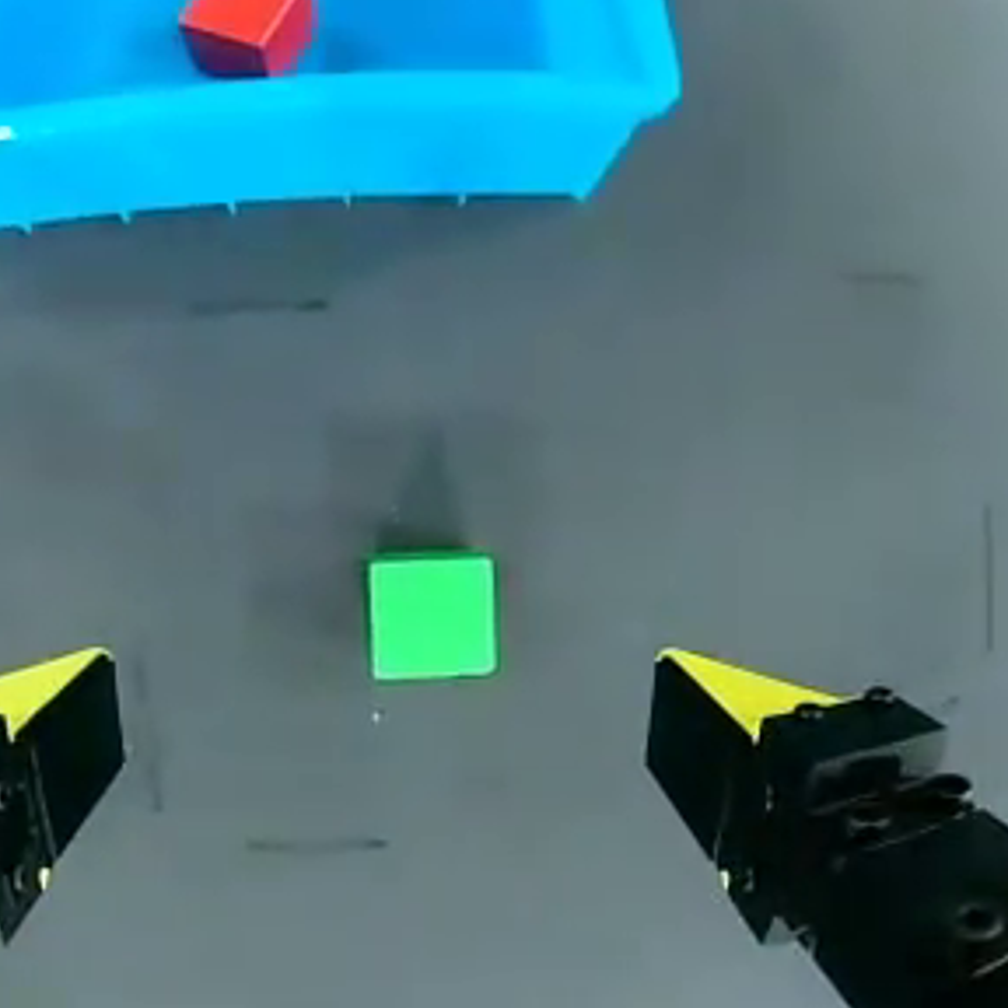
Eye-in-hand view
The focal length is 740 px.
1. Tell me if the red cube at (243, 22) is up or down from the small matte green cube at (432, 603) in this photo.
up
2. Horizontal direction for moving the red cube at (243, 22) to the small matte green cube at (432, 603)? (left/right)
right
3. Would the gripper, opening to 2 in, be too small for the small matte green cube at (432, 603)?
no
